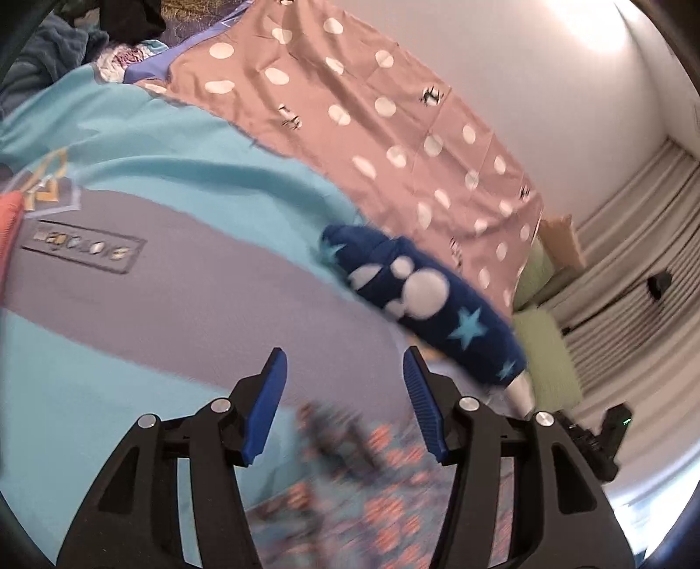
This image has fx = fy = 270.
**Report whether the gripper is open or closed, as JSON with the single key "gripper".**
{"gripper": "open"}

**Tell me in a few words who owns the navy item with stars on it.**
Can't tell from the photo.

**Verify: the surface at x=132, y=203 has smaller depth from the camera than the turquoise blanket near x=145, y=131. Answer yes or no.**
Yes

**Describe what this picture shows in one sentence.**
An open black gripper with blue finger pads is over a bed with turquoise and grey bedding, a floral cloth, a navy item with stars, and a pink polka-dot fabric, with curtains in the background.

